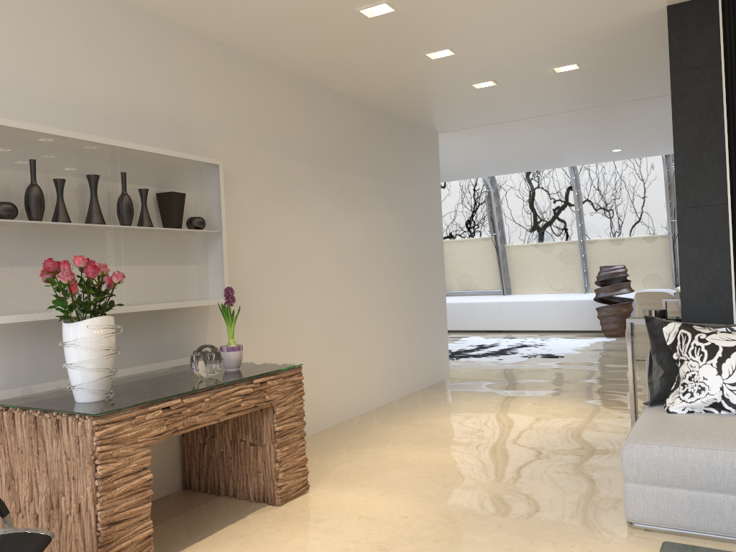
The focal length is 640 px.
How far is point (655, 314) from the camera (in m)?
4.349
